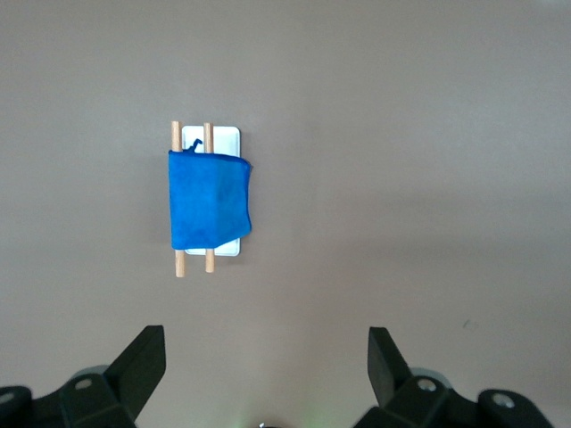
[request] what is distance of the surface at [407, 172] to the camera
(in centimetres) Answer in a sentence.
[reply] The surface at [407, 172] lies at roughly 63.2 cm from the camera.
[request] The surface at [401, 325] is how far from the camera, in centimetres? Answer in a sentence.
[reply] Seen from the camera, the surface at [401, 325] lies at a depth of 67.9 cm.
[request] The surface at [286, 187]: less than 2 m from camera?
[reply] yes
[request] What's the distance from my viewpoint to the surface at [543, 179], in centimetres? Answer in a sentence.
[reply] The distance between the lens and the surface at [543, 179] is 62.3 cm.
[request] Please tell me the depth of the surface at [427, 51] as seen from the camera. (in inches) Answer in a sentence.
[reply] In this image, the depth of the surface at [427, 51] is roughly 23.5 in.
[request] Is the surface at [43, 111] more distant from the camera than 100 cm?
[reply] no
